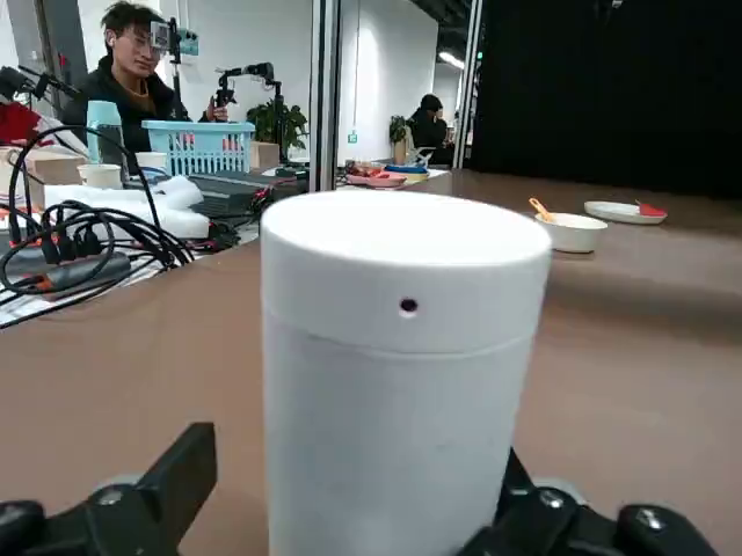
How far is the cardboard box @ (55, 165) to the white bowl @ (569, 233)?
93.2 centimeters

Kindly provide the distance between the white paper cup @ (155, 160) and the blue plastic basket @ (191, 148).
9.9 centimeters

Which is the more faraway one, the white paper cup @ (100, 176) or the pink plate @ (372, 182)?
The pink plate

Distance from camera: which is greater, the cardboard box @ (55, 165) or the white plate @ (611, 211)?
The white plate

